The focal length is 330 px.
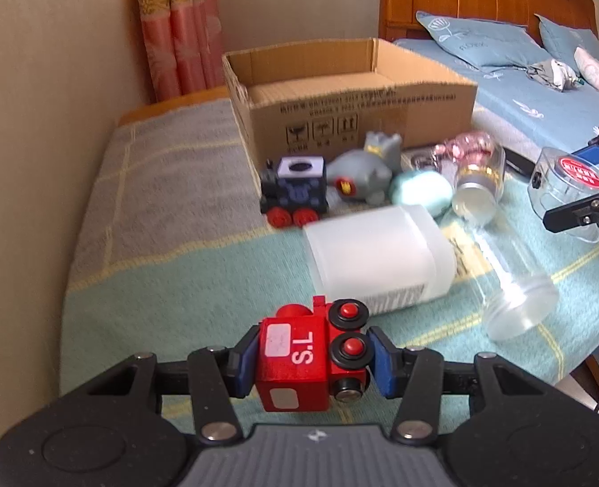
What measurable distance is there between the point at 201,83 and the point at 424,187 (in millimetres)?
695

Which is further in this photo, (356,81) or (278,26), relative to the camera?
(278,26)

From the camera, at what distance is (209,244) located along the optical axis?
10.18 inches

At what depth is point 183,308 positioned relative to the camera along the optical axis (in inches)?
8.58

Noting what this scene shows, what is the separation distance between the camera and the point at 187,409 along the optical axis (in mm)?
166

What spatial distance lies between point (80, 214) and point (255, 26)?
1273 mm

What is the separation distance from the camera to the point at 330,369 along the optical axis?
124 mm

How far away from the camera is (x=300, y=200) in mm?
246

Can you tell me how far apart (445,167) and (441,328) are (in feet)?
0.638

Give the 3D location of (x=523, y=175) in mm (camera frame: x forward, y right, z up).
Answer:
(296, 241, 76)

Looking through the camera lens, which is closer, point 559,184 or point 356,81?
point 559,184

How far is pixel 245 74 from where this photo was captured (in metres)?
0.451

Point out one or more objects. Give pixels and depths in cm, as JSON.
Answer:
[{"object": "red toy train", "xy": [307, 361], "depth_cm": 12.3}]

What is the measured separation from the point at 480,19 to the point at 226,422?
5.800 feet

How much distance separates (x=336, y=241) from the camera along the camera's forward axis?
18.9 cm

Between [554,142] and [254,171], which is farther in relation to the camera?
[554,142]

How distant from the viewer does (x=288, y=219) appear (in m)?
0.260

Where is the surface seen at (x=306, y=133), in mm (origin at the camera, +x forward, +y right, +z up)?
(285, 6, 98)
